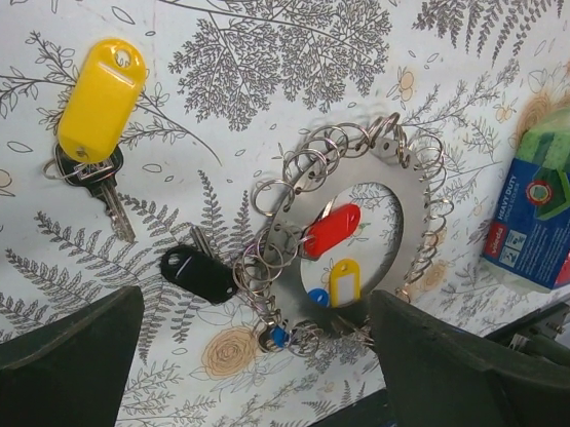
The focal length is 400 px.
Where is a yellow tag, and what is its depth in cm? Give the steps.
Location: (107, 89)
Opposite edges: (76, 159), (127, 43)
Span in the image = √((127 − 76)² + (159 − 43)²) = 127 px
Actual span ≈ 4.9 cm
Depth = focal length × actual span / span in the image = 400 × 4.9 / 127 = 15.4 cm
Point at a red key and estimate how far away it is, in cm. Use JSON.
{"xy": [340, 225], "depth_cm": 23.9}
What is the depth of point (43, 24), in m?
0.14
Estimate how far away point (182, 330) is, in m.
0.23
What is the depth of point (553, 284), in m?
0.31
